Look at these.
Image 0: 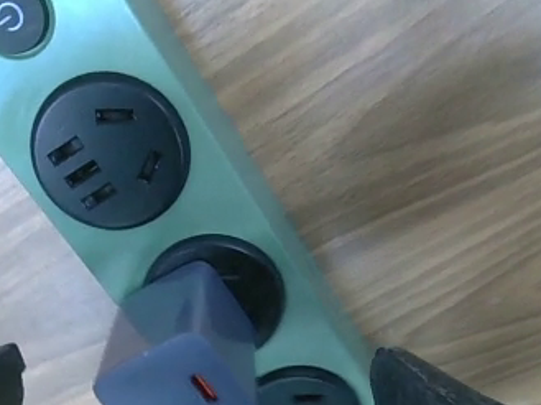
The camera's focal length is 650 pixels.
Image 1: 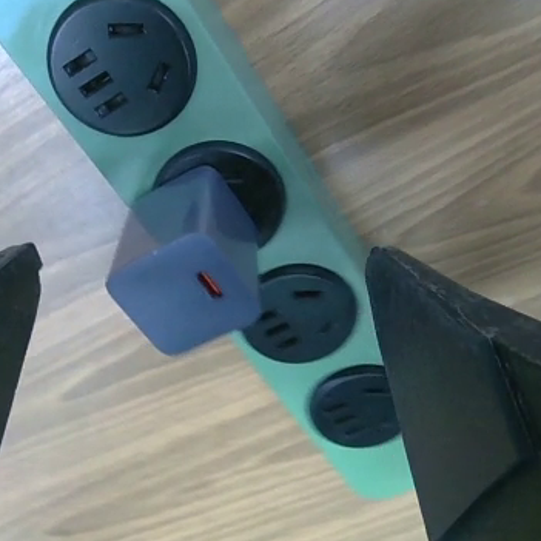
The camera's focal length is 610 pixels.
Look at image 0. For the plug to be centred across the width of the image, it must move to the right.
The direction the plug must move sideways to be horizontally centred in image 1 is right.
